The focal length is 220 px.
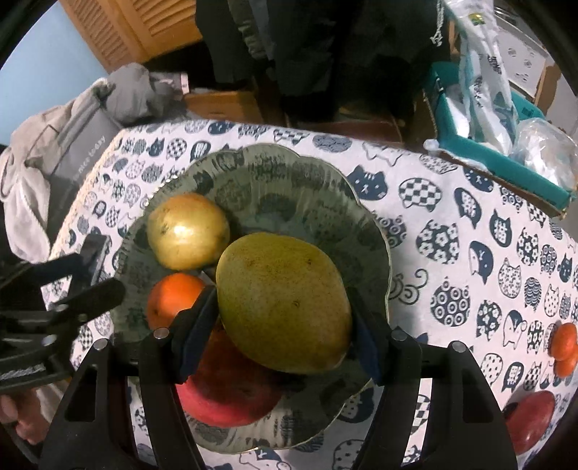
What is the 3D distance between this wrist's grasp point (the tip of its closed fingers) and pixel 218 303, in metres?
0.040

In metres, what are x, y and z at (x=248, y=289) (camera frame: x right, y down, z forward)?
(-0.013, 0.023, 0.093)

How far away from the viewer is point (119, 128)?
39.4 centimetres

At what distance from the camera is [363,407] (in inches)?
4.41

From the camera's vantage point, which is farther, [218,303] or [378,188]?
[378,188]

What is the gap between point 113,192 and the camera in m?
0.300

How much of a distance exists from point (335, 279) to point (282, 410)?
0.124 m

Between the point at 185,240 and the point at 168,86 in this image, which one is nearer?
the point at 185,240

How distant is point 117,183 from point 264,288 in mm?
363

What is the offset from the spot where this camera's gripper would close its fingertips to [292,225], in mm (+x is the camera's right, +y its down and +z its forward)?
(11, -44, 75)

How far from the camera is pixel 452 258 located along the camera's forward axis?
0.133m

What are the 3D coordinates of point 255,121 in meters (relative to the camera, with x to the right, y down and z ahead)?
(-0.079, -0.367, 0.660)

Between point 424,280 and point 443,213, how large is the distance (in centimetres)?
6.1

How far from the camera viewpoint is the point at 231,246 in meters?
0.113

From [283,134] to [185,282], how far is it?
181mm

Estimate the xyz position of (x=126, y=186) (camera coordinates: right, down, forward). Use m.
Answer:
(-0.249, -0.078, 0.295)

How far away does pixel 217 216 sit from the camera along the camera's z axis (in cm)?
18.4

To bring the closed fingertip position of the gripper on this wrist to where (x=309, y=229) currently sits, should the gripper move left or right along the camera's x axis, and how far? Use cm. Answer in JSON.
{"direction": "right", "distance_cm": 2.6}

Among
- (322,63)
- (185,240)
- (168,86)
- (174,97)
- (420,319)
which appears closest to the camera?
(420,319)

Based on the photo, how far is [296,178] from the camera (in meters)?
0.213

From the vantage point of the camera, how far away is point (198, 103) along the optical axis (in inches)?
26.58

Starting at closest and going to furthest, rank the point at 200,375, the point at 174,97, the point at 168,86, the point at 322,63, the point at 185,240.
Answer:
the point at 200,375
the point at 185,240
the point at 322,63
the point at 168,86
the point at 174,97

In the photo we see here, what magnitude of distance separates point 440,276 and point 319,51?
375 millimetres

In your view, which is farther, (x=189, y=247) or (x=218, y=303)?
(x=189, y=247)

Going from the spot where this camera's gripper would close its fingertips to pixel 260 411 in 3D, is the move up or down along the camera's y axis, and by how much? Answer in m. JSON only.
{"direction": "down", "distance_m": 0.073}

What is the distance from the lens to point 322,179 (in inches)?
7.98

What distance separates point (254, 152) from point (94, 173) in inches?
14.43
